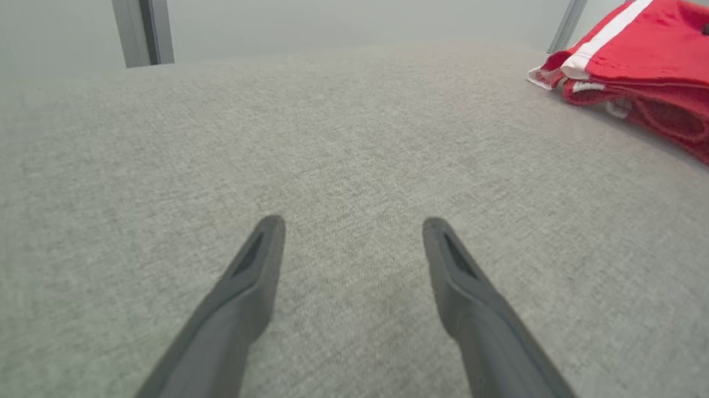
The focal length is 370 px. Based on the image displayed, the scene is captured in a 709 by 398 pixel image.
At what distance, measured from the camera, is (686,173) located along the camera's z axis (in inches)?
8.12

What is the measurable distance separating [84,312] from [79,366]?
0.015m

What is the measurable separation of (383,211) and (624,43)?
26.5cm

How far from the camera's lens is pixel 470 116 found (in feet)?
0.716

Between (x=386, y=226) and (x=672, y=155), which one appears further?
(x=672, y=155)

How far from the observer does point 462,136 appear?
0.198 m

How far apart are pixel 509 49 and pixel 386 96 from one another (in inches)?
8.15

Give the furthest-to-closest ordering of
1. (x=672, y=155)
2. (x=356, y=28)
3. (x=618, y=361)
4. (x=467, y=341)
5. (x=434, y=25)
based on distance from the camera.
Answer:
(x=434, y=25), (x=356, y=28), (x=672, y=155), (x=618, y=361), (x=467, y=341)

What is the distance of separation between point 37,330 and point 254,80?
167 mm

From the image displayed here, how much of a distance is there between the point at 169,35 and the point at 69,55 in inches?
4.89

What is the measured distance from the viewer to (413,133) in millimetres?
192

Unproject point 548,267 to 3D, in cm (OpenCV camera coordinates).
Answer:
(7.1, 2.5, 13.1)

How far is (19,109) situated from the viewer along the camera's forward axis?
17.1 cm

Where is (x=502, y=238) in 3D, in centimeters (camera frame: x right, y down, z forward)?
(5.6, 1.5, 13.8)

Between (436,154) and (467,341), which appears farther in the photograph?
(436,154)

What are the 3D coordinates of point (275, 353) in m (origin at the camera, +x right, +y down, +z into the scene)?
(-0.020, 0.040, 0.094)

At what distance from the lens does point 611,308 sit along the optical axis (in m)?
0.121

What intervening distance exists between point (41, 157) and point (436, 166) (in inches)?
6.42

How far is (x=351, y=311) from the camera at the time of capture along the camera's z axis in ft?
0.348

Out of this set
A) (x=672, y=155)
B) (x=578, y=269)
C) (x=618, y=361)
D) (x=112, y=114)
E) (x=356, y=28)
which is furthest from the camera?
(x=356, y=28)

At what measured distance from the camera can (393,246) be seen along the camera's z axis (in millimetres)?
128

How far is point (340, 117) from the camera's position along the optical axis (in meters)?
0.197

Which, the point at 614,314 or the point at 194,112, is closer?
the point at 614,314
